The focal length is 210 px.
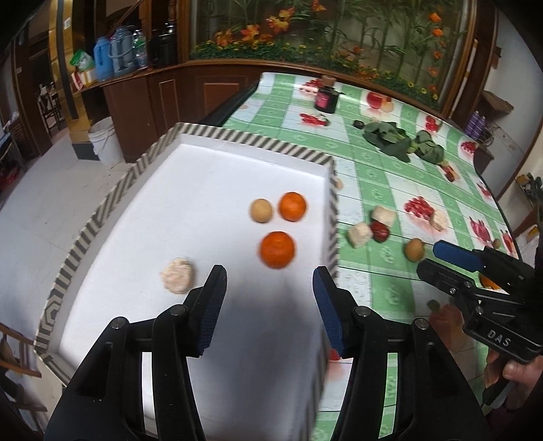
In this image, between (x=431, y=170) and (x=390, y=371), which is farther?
(x=431, y=170)

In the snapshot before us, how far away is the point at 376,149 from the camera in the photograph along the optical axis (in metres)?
0.369

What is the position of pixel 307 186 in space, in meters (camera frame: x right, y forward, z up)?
(0.050, 0.267, 0.047)

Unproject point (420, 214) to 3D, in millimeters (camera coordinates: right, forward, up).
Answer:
(237, 266, 11)

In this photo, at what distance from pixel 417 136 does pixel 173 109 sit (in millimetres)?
1413

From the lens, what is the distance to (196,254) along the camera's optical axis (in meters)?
0.187

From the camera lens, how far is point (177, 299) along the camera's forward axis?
0.158 m

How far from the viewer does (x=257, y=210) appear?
0.684 ft

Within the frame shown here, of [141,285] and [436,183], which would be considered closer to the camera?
[141,285]

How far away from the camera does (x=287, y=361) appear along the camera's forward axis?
0.139 meters

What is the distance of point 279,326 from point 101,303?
0.165 m

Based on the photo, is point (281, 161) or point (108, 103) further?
point (108, 103)

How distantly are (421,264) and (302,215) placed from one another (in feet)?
0.429

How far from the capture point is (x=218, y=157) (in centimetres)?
27.6

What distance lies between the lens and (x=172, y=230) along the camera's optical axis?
0.197 meters

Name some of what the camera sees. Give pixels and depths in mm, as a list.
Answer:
- red date (379, 231): 220 mm
- tan round fruit (261, 210): 208 mm
- dark jar (325, 98): 428 mm

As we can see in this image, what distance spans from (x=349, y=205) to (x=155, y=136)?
145.5 centimetres

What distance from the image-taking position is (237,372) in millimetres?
130
